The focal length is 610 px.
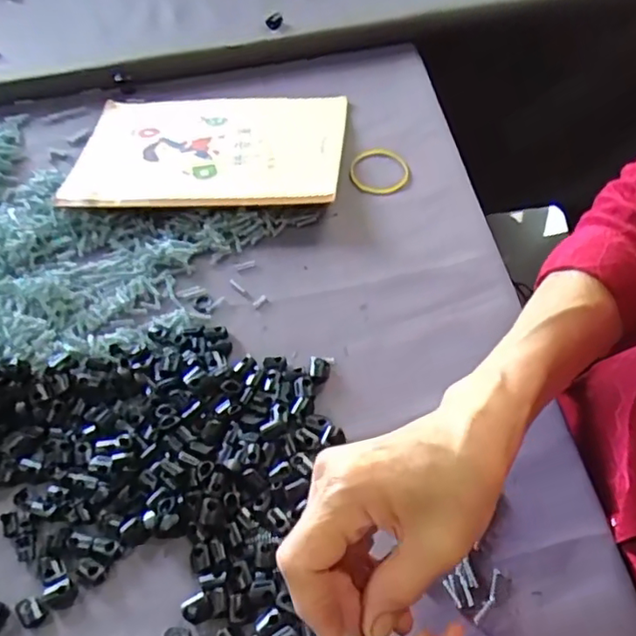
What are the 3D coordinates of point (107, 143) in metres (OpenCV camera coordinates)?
(-0.167, -0.136, 0.556)

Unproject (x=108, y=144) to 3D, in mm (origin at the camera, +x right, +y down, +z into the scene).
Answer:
(-166, -135, 557)

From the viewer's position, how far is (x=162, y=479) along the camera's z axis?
35.4cm

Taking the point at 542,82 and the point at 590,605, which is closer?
the point at 590,605

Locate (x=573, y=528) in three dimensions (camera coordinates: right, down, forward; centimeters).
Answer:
(14.1, 11.6, 30.6)

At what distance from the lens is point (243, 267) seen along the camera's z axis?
45.9cm

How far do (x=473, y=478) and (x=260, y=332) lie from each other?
21.5 cm

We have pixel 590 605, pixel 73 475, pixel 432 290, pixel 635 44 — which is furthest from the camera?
pixel 635 44

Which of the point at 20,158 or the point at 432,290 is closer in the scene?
the point at 432,290

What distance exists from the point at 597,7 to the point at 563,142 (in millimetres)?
140

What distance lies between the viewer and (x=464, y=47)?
1.943 feet

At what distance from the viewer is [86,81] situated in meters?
0.62

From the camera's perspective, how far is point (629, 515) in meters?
0.28

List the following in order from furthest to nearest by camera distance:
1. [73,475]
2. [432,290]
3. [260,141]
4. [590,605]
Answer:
[260,141], [432,290], [73,475], [590,605]

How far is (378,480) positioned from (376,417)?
140 mm

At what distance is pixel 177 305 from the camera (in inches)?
17.46

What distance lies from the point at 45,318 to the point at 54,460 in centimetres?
10.7

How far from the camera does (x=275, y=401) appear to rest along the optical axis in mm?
377

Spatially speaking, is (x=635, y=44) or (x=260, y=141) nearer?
(x=260, y=141)

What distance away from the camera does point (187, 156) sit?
53.0 centimetres

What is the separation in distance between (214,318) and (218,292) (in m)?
0.03

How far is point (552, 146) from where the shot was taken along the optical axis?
0.71 metres

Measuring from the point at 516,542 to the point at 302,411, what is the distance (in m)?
0.15
